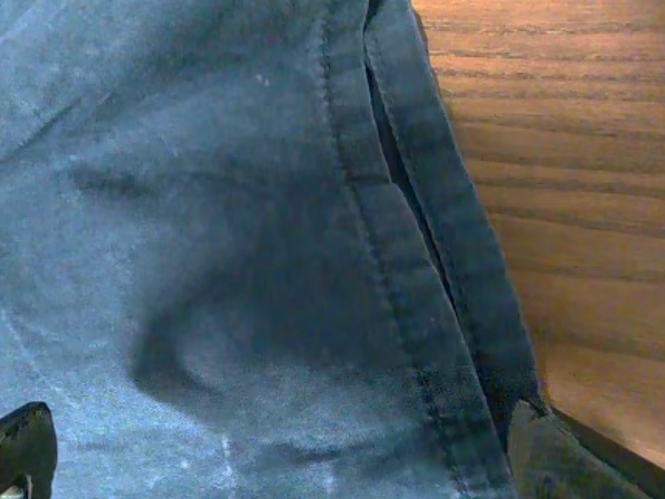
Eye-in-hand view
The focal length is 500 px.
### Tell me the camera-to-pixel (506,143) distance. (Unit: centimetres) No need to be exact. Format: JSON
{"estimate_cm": 12}

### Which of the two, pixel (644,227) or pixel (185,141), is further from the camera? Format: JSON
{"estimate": "pixel (185,141)"}

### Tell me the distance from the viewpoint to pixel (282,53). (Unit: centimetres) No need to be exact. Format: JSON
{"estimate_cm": 13}

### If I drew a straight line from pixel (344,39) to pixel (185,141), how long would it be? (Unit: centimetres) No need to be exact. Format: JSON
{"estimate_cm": 5}

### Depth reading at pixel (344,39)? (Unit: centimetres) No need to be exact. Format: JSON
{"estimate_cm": 13}

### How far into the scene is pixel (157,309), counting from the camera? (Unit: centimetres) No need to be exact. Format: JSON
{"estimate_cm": 14}

